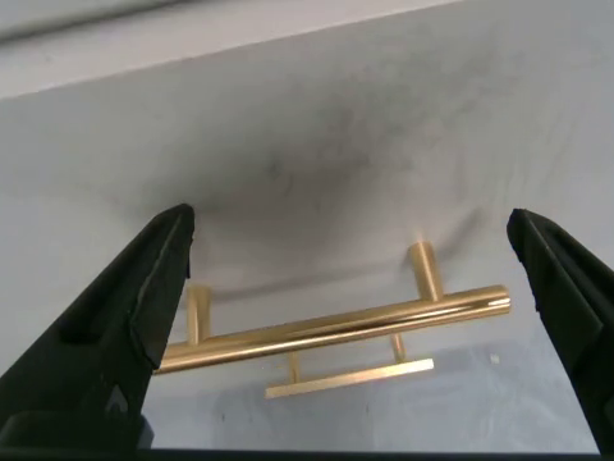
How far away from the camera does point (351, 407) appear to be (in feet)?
1.92

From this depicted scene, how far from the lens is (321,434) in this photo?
58.2 centimetres

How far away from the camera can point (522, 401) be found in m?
0.55

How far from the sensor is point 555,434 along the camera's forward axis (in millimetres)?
522

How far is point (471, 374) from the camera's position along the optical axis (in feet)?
1.87

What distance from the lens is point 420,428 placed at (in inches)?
22.01

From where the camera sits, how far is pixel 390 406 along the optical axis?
57.7cm

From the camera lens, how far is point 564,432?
521 mm
